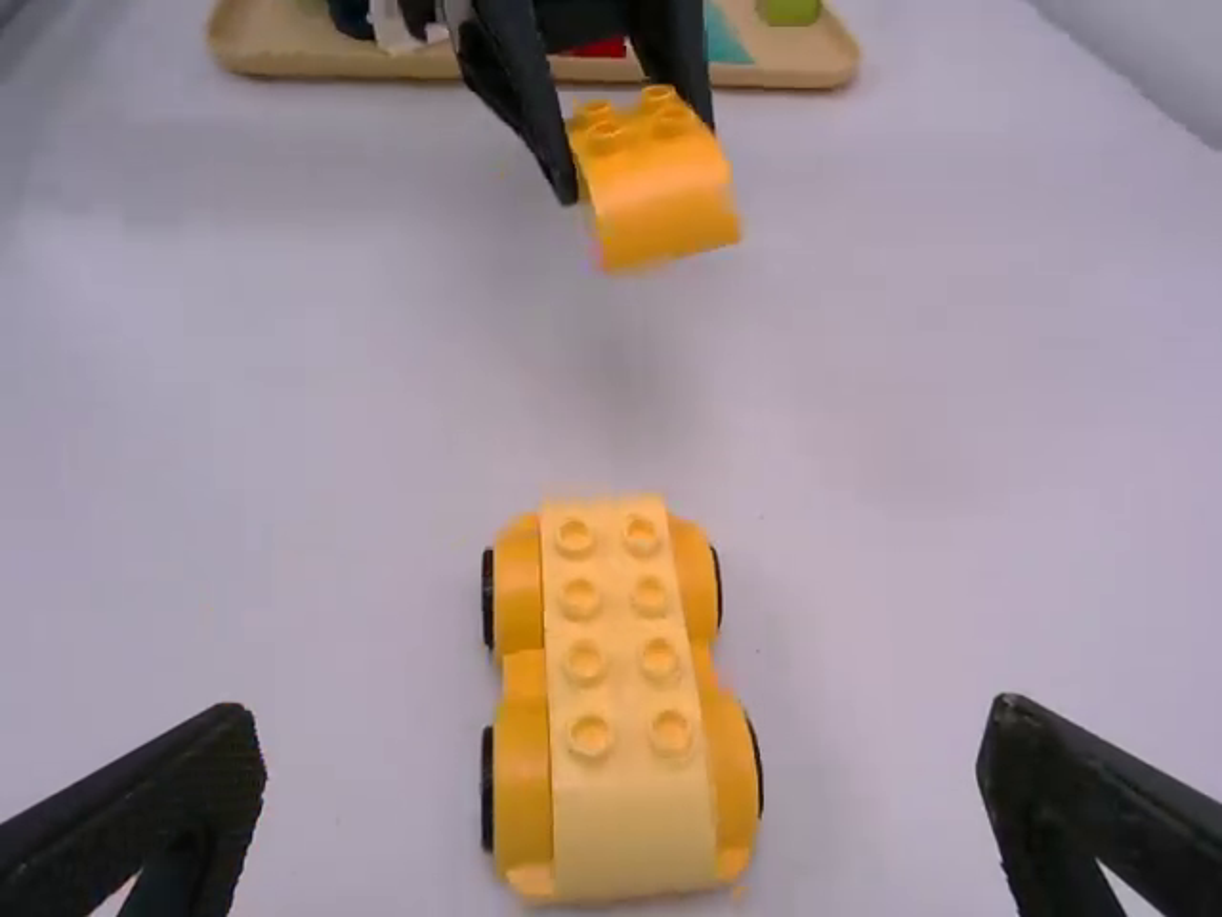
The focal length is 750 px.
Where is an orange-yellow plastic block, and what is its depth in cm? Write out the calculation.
Position in the image: (652, 161)
Edges: (585, 193), (722, 157)
Size in pixels = √((722 - 585)² + (193 - 157)²) = 142 px
Real size ≈ 3.2 cm
Distance = focal length · real size / size in pixels = 750 · 3.2 / 142 = 16.9 cm
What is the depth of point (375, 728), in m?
0.190
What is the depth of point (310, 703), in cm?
19.2
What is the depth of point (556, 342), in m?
0.288
